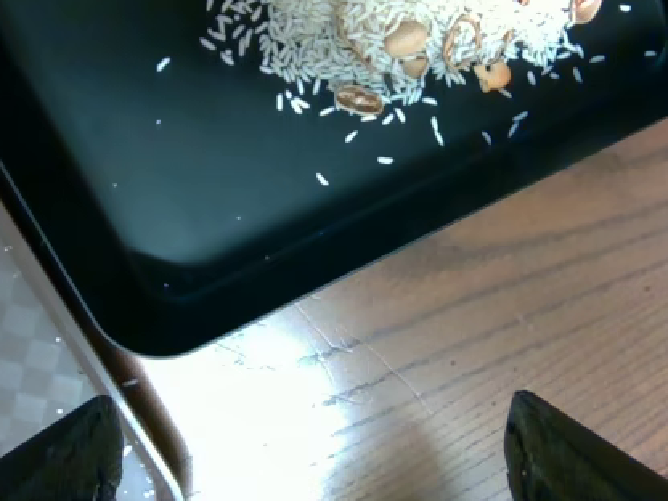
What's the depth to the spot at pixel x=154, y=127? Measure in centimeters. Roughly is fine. Depth: 20 cm.
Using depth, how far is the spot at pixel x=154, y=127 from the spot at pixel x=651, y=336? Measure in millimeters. Somewhere around 254 mm.
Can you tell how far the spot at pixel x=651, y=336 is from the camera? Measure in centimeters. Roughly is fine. Approximately 27 cm.
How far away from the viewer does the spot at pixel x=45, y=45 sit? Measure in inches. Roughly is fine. It's about 8 in away.
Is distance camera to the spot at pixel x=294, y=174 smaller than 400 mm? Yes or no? Yes.
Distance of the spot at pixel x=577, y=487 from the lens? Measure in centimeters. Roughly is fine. The depth is 7 cm.
